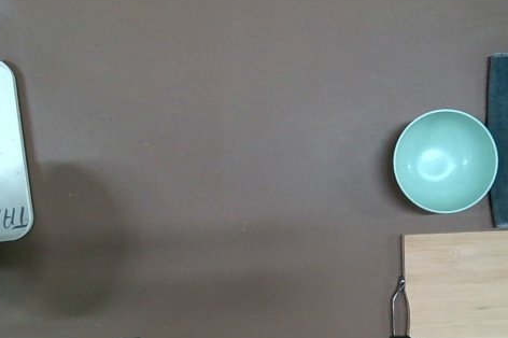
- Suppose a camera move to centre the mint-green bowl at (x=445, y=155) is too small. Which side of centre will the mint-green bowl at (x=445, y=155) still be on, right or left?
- Right.
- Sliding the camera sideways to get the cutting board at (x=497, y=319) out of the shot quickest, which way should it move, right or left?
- Left.
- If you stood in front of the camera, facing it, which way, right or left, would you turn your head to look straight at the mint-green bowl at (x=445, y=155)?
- Left.
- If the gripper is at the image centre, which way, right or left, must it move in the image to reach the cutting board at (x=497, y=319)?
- Right.
